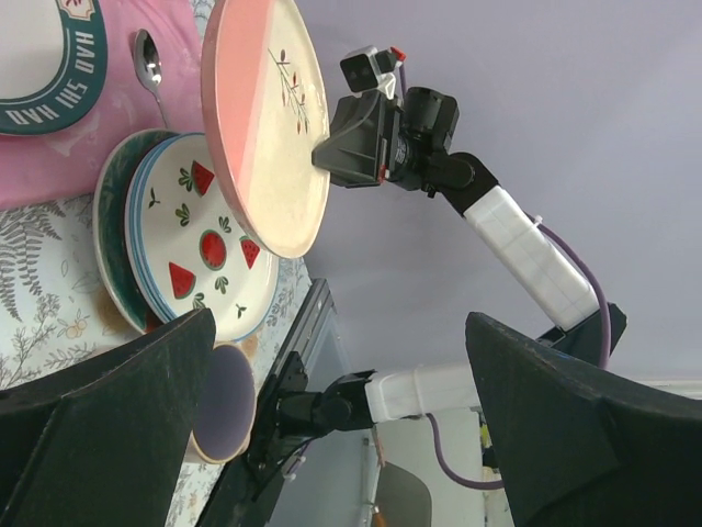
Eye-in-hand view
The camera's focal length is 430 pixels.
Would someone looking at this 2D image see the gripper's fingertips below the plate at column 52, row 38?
Yes.

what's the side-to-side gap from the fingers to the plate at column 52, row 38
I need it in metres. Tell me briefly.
0.221m to the left, approximately.

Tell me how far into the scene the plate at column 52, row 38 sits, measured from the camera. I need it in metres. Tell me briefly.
Looks like 0.323m.

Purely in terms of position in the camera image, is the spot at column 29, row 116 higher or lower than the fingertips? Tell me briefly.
The spot at column 29, row 116 is higher in the camera image.

